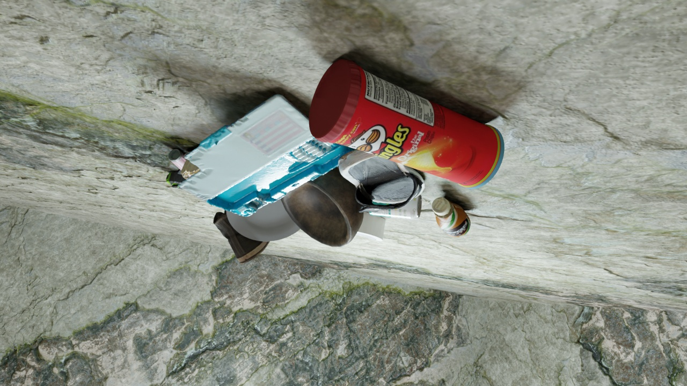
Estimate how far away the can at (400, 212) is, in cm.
96.8
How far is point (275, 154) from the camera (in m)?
0.683
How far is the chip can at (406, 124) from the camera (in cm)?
54.9
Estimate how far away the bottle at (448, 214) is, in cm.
98.0
